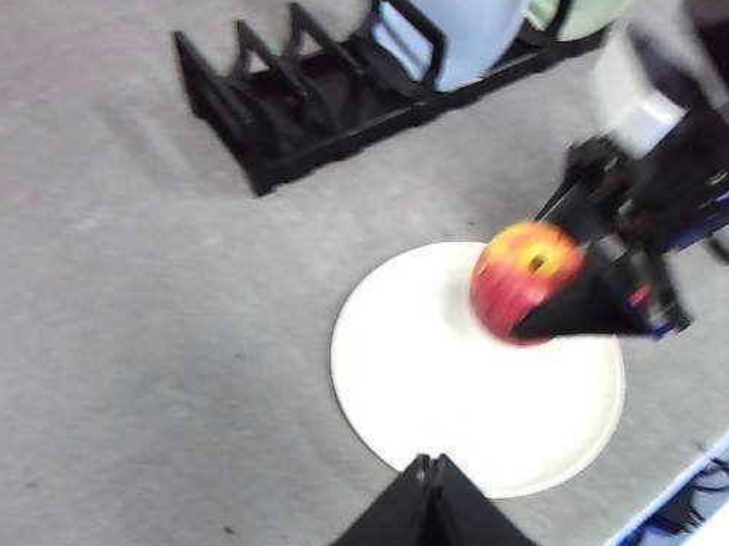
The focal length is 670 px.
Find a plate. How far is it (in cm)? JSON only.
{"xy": [425, 382], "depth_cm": 46.8}
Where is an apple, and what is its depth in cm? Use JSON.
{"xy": [530, 258], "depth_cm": 39.1}
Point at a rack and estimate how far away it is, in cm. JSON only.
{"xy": [300, 114], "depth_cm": 52.5}
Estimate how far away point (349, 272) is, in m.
0.520
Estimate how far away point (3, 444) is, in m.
0.424
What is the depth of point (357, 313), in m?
0.489
